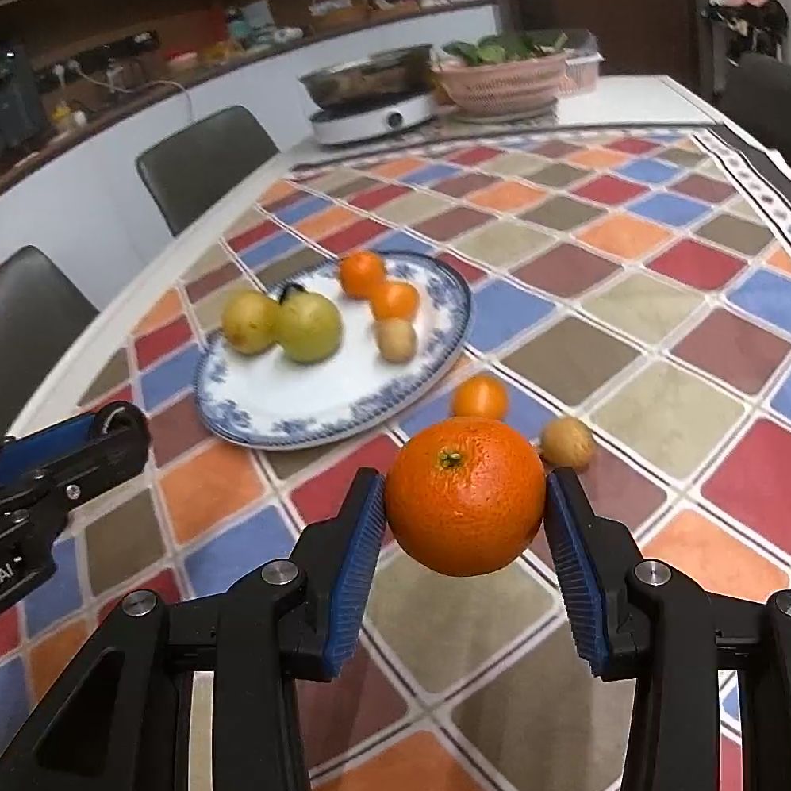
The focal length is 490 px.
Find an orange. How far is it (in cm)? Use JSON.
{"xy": [464, 496], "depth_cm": 10.4}
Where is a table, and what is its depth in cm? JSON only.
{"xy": [656, 406], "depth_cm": 25.6}
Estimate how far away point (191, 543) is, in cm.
23.3
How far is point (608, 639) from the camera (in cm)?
6.5
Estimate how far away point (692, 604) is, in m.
0.07
